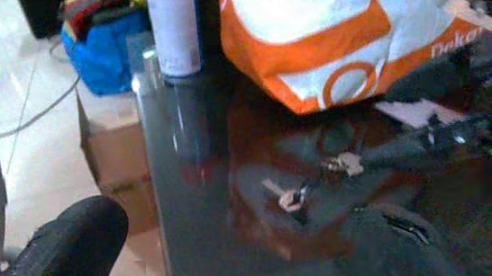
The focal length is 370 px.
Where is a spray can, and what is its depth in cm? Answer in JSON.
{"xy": [172, 0], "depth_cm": 42.4}
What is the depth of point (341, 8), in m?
0.332
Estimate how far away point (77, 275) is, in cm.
7.5
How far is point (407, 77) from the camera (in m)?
0.357
